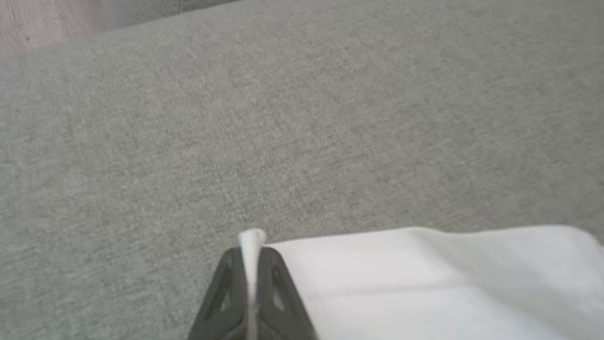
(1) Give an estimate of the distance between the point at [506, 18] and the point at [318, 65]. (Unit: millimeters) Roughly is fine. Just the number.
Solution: 88
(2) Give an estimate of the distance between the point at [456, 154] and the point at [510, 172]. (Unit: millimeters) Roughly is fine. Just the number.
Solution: 17
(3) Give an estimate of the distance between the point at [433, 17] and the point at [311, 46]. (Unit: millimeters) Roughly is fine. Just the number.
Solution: 56
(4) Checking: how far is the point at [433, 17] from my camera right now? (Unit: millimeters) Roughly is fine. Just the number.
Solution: 181
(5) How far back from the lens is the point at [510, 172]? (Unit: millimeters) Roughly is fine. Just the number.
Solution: 133
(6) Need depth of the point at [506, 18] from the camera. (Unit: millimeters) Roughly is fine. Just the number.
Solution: 185
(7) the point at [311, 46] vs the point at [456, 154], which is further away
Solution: point at [311, 46]
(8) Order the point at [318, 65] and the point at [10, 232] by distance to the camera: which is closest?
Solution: point at [10, 232]
